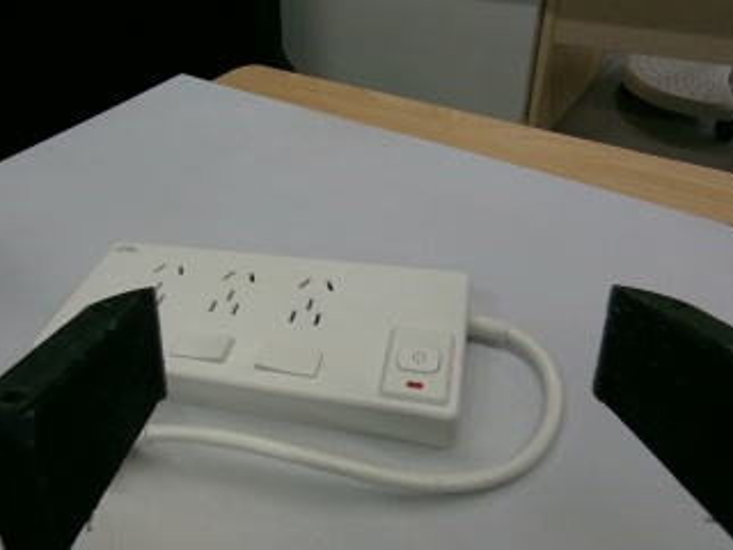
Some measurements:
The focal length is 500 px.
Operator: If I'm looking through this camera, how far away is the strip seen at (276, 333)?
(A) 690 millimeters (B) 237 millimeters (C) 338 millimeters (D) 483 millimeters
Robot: (B)
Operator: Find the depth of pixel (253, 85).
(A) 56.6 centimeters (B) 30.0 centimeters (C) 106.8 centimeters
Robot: (A)
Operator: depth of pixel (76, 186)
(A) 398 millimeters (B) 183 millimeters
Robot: (A)
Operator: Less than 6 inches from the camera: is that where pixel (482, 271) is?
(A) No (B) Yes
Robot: (A)
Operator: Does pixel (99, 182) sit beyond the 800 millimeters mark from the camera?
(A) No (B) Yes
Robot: (A)
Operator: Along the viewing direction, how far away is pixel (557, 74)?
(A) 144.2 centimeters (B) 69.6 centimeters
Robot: (A)
